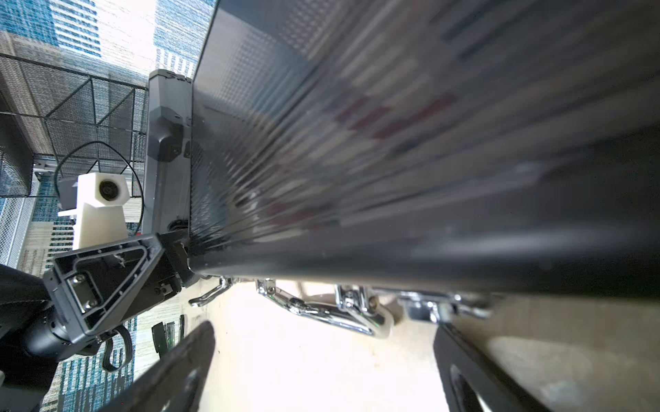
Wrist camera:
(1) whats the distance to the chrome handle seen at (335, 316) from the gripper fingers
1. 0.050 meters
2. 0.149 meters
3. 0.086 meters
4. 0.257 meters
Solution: 1.
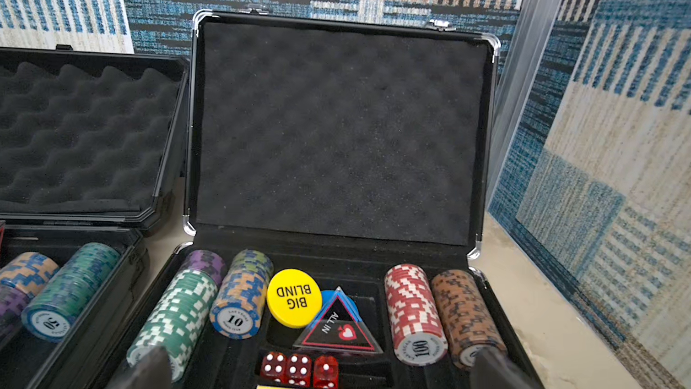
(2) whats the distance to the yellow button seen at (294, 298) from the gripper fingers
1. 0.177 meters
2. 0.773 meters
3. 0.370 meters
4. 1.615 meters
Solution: 1.
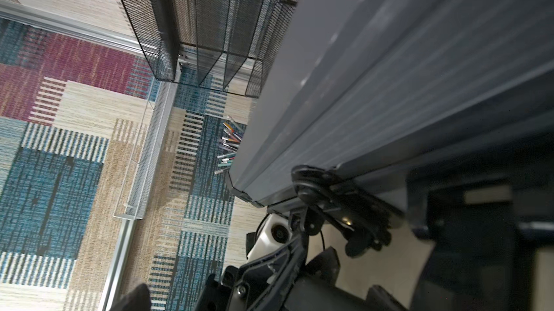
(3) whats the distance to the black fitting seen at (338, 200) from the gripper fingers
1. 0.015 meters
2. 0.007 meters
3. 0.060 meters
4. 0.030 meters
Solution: 3.
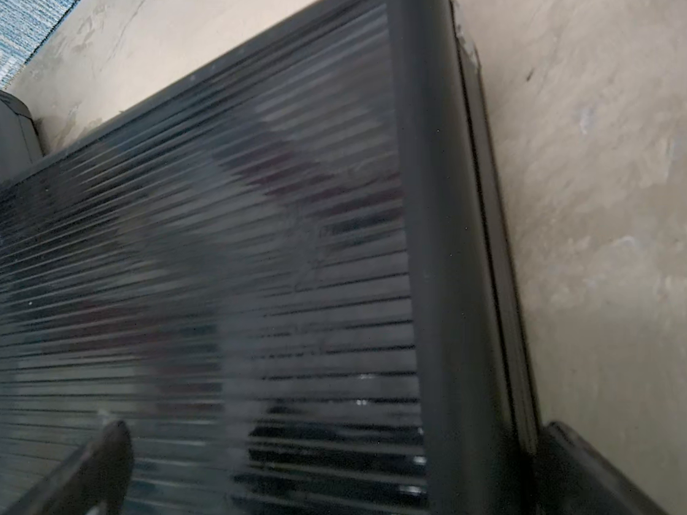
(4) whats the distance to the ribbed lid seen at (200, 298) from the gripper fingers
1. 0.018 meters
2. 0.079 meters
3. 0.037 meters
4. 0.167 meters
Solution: 2.
